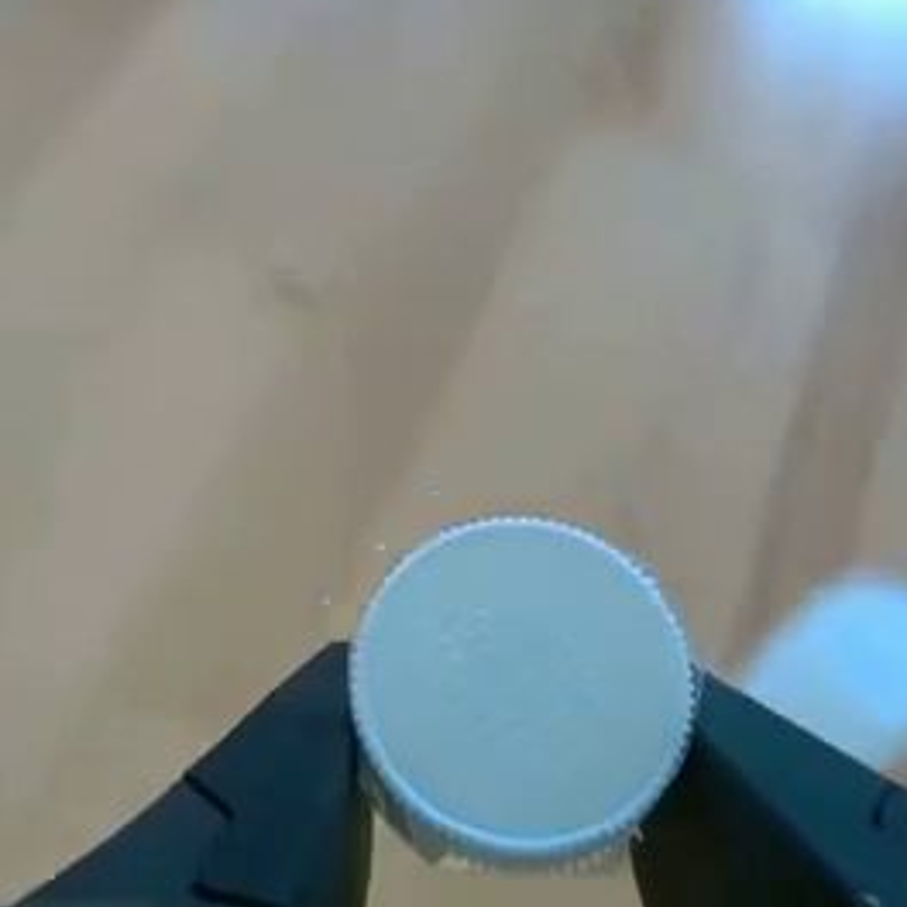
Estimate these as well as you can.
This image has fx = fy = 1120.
Before I pick it up, is the white cap at pixel x=517, y=675 wider than 4 centimetres?
=> No.
